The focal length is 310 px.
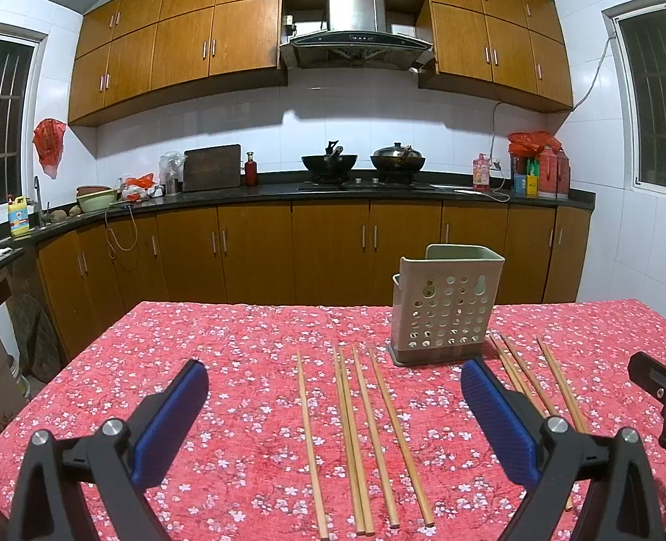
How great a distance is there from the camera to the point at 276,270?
154.9 cm

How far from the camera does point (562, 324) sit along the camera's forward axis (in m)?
0.442

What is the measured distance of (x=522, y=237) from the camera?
59.54 inches

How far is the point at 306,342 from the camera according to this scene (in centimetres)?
43.0

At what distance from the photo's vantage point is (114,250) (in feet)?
4.817

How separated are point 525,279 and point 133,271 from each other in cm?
235.4

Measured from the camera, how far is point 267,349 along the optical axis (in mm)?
413

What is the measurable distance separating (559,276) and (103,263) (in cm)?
282.2

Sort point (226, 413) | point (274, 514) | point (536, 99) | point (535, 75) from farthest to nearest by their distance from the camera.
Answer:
point (536, 99) > point (535, 75) > point (226, 413) > point (274, 514)

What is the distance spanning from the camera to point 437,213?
147.1cm

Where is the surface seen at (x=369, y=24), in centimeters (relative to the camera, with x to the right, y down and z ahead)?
(20.9, -146.7, 136.6)

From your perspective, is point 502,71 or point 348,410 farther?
point 502,71

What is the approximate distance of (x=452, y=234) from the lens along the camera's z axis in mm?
1506

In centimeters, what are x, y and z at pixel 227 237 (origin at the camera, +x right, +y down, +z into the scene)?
(-54.0, -17.0, 148.4)

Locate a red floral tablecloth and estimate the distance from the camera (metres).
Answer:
(189, 351), 0.395 metres

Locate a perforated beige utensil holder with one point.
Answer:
[442, 311]

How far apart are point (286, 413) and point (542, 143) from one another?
2283 mm

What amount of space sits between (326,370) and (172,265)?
1458 millimetres

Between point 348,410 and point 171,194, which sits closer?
point 348,410
